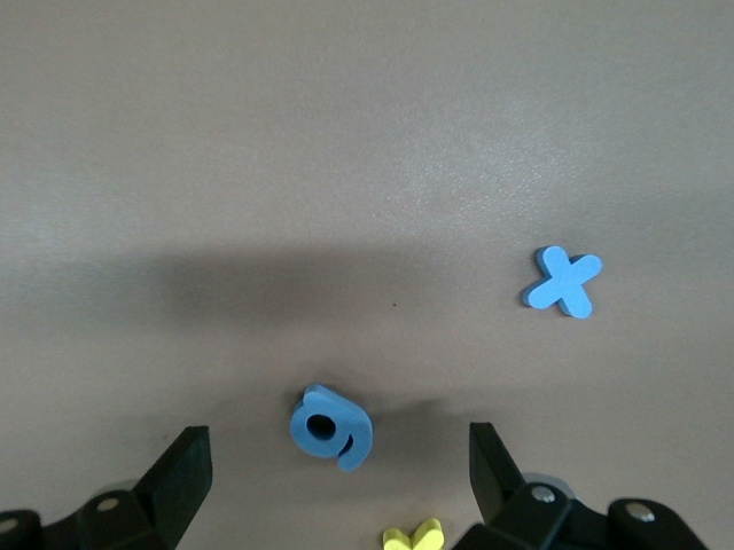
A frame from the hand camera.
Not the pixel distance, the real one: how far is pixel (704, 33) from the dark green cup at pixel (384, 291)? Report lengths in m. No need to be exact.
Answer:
No dark green cup in view, so I can't say.
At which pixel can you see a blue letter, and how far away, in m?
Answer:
(333, 425), 0.17 m
